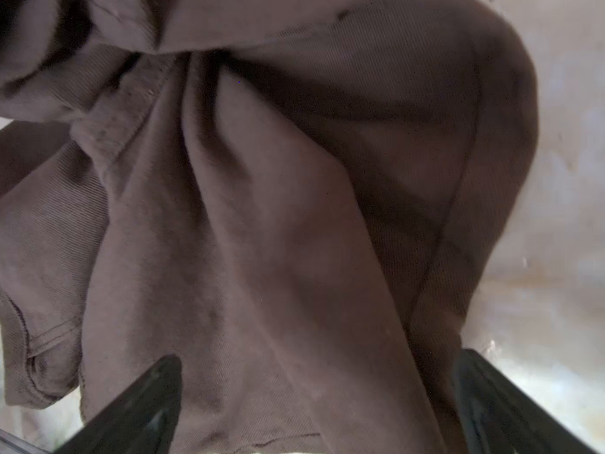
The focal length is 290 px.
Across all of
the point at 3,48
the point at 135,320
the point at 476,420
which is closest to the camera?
the point at 476,420

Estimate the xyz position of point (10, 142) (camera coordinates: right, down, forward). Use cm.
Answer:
(-18.3, -5.0, 19.0)

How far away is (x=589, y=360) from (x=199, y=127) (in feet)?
0.589

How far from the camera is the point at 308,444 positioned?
16.9cm

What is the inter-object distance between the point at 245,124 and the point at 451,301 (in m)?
0.115

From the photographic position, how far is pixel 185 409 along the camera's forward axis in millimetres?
188

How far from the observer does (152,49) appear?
0.110m

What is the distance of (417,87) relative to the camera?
111 mm

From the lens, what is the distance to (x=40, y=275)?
0.585 ft

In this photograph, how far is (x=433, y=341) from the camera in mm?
128

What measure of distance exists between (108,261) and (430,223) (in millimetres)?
149

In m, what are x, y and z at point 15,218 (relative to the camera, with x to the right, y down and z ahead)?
(-0.160, -0.005, 0.171)

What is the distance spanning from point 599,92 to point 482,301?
8.4cm

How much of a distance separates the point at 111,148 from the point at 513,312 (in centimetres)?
18.2

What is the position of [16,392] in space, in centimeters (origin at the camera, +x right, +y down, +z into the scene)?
(-18.1, 9.7, 20.0)

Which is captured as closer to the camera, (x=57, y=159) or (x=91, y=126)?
(x=91, y=126)

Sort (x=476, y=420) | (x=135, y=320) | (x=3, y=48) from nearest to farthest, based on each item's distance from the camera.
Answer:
(x=476, y=420) < (x=3, y=48) < (x=135, y=320)

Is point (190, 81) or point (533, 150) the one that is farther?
point (190, 81)

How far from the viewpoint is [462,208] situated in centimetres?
11.6

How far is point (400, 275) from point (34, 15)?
0.170 metres

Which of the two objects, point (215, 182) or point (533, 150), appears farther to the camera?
point (215, 182)

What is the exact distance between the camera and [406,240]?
13.1cm

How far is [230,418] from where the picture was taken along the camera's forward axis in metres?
0.190
